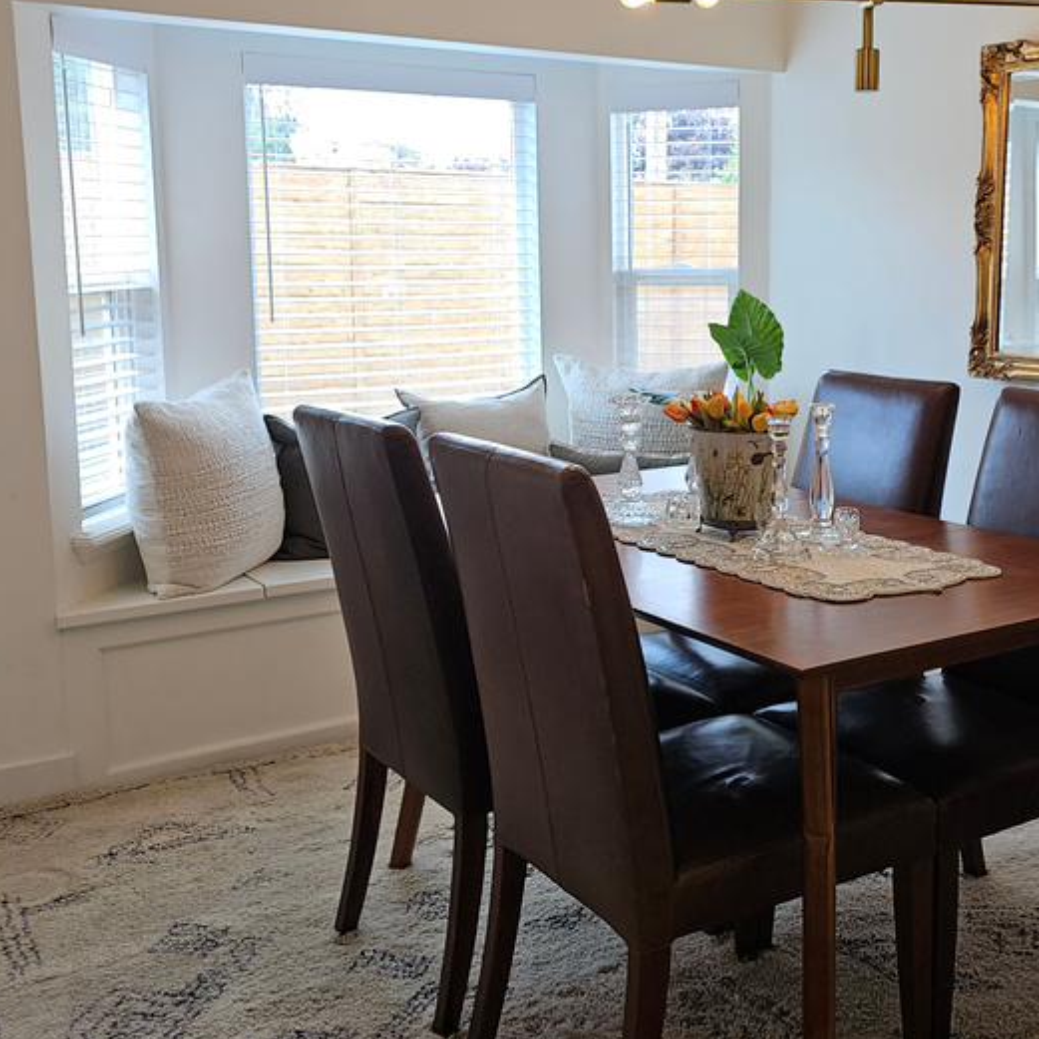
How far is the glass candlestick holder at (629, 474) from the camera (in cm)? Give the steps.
Endpoints: (631, 390), (630, 525)
Physical span ≈ 29.1 cm
Span in pixels = sqrt((631 - 630)^2 + (525 - 390)^2) = 135 px
Focal length ≈ 1270 px
Distance = focal length * physical span / span in pixels = 1270 * 29.1 / 135 = 273.8 cm
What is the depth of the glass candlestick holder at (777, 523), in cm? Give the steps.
Endpoints: (793, 416), (776, 564)
Physical span ≈ 28.1 cm
Span in pixels = sqrt((793 - 776)^2 + (564 - 416)^2) = 149 px
Distance = focal length * physical span / span in pixels = 1270 * 28.1 / 149 = 239.5 cm
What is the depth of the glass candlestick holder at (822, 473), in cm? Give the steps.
Endpoints: (821, 402), (822, 542)
Physical span ≈ 26.2 cm
Span in pixels = sqrt((822 - 821)^2 + (542 - 402)^2) = 140 px
Distance = focal length * physical span / span in pixels = 1270 * 26.2 / 140 = 237.7 cm
